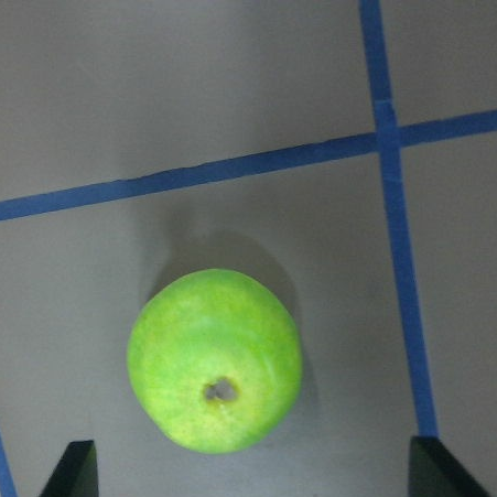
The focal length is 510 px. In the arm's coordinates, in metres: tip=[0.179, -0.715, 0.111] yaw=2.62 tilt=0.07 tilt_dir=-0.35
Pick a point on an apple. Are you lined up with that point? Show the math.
Apple: pixel (215, 360)
Going straight down, the gripper lands at: (250, 393)
Error right in the image ≈ -0.014 m
Error up in the image ≈ 0.014 m
Image right, in the arm's axes = (cos(yaw), sin(yaw)) = (cos(2.62), sin(2.62)) = (-0.867, 0.498)
Image up, in the arm's axes = (-sin(yaw), cos(yaw)) = (-0.498, -0.867)
Move = error right × image right + error up × image up = -0.014 × (-0.867, 0.498) + 0.014 × (-0.498, -0.867) = (0.005, -0.019) m
Target = tip + move = (0.179, -0.715) + (0.005, -0.019) = (0.184, -0.734) m
Distance to move = √(0.005² + (-0.019)²) = 0.01965 m
Lined up (within 0.02 m)? 0.01965 < 0.02, so yes
